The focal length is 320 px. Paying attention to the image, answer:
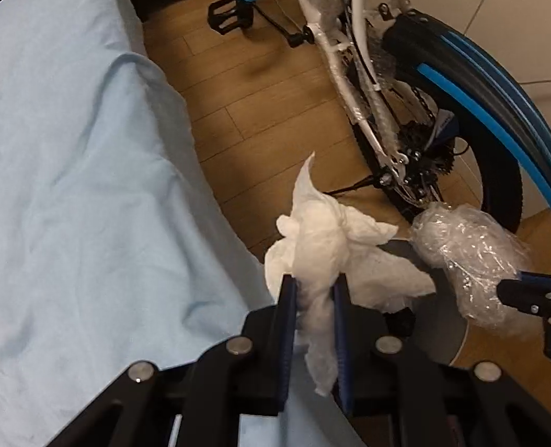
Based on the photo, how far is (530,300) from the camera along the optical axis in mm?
132

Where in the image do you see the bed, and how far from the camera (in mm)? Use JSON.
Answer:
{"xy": [52, 188], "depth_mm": 225}

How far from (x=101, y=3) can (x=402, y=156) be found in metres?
0.500

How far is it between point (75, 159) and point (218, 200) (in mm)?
518

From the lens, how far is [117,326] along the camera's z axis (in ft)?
0.632

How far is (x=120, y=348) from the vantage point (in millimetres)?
188

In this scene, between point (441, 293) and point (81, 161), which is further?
point (441, 293)

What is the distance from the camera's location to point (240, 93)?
836mm

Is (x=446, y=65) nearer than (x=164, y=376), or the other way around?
(x=164, y=376)

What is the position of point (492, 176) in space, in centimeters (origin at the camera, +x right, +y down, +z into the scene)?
(28.9, -6.1, 35.6)

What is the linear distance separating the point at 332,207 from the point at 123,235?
157 mm

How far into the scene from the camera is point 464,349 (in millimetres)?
621

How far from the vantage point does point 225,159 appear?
78.0 cm

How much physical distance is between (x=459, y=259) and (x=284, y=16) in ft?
3.435

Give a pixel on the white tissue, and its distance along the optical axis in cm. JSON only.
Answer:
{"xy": [334, 242], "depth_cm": 12.0}

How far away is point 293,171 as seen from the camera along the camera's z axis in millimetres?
762

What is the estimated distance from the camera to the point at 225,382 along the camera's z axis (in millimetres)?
65

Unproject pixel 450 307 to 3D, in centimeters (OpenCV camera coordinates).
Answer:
(27.4, 13.8, 44.2)

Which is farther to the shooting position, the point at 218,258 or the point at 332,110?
the point at 332,110
